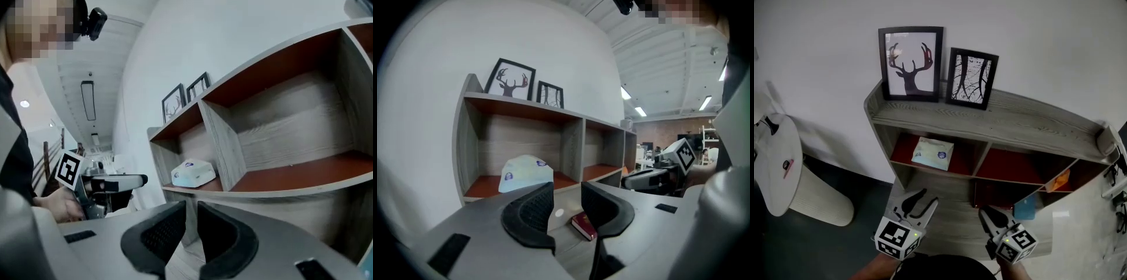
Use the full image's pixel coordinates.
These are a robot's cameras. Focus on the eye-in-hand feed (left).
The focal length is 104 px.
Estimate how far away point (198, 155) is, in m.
0.423
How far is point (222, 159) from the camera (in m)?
0.208
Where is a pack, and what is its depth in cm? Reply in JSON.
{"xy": [194, 174], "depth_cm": 29.2}
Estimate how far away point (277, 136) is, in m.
0.219
